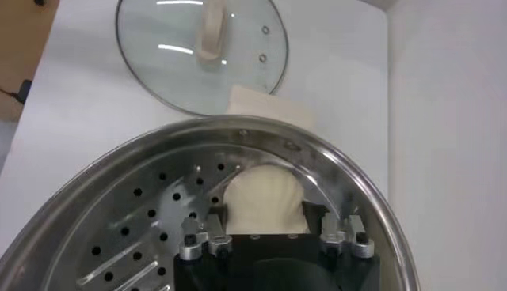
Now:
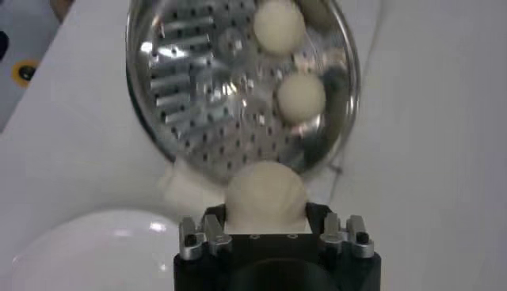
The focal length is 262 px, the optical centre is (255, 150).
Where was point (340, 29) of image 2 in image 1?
[358, 190]
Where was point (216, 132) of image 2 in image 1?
out of view
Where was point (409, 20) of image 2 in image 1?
[434, 69]
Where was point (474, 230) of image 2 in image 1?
out of view
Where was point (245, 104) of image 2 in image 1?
out of view
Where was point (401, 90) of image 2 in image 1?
[452, 174]
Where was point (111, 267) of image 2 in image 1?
out of view
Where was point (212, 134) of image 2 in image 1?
out of view
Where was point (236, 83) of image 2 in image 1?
out of view
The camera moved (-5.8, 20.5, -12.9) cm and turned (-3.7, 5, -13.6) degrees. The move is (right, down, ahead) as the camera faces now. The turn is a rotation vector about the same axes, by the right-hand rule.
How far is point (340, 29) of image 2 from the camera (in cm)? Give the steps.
Match in image 1: (358, 190)
Lens distortion: small
With the camera's turn undone = (358, 190) rotated by (3.7, -5, 13.6) degrees = (322, 192)
Parallax in y = 192 − 29 = 163 px
Pixels from centre = 192 − 150 = 42 px
Depth = (focal length × move down − pixels from centre × move ahead) ÷ parallax = (262 × 20.5 − 42 × (-12.9)) ÷ 163 = (5371 − (-541.8)) ÷ 163 = 5912.8 ÷ 163 = 36.3 cm
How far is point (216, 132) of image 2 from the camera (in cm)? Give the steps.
Match in image 1: out of view, so can't triangulate
Estimated depth ≈ 34.8 cm
